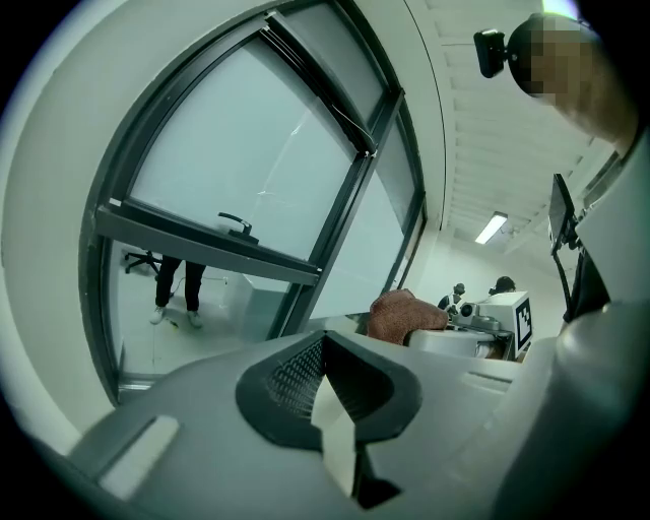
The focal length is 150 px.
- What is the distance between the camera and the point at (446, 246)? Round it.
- 10 ft
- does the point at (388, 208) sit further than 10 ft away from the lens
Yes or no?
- No
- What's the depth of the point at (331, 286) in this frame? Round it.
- 4 ft
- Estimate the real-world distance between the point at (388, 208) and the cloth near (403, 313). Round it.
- 5 ft
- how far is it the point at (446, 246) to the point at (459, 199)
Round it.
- 4 ft
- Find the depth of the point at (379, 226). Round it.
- 5 ft
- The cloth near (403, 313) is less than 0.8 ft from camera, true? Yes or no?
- Yes
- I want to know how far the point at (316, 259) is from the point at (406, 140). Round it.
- 6 ft
